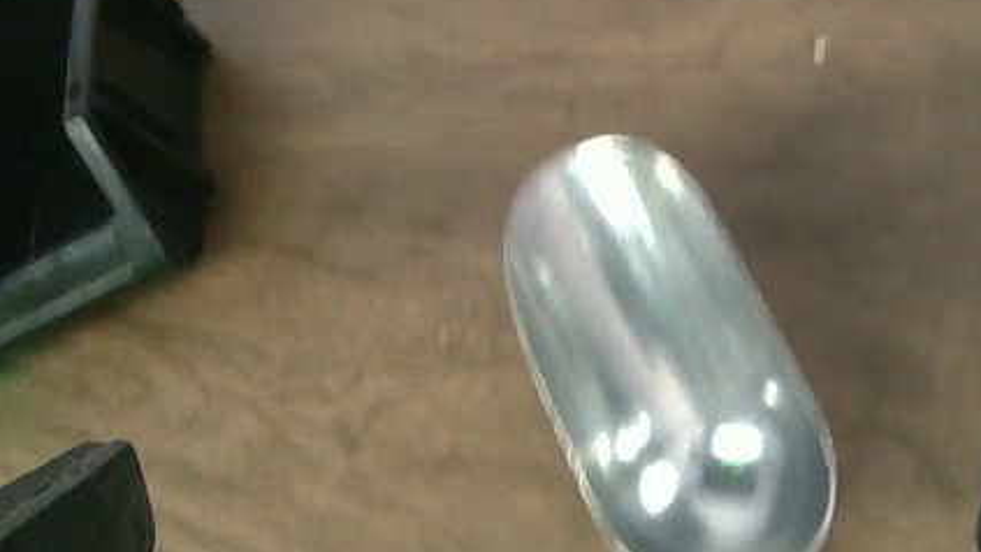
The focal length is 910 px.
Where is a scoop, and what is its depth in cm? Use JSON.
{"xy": [669, 367], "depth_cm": 20.1}
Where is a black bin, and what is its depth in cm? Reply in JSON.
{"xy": [33, 182], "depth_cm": 45.5}
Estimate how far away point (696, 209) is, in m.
0.222
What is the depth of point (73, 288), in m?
0.352
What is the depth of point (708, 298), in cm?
20.8
